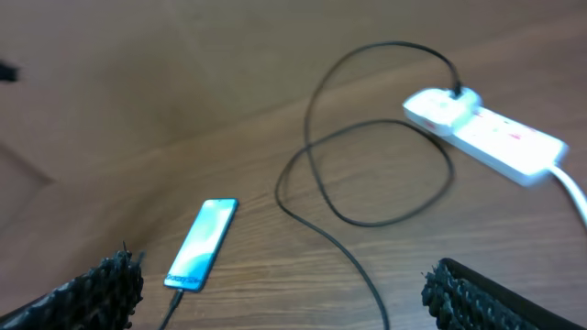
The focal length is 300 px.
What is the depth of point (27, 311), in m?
0.061
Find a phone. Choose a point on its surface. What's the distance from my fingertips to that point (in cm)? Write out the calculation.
Where the fingertips would meet: pixel (290, 273), depth ≈ 9.5 cm
Phone: pixel (190, 269), depth ≈ 44.1 cm
Forward = object depth − fingertip depth = 44.1 − 9.5 = 34.6 cm
Right of the fingertips ≈ -14.9 cm
Down from the fingertips ≈ 12.3 cm
Total distance = √(forward² + right² + down²) = √(34.6² + (-14.9)² + 12.3²) = 39.6 cm
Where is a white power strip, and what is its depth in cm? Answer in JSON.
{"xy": [518, 150], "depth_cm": 33.8}
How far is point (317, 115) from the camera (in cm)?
59.3
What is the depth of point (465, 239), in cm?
32.1
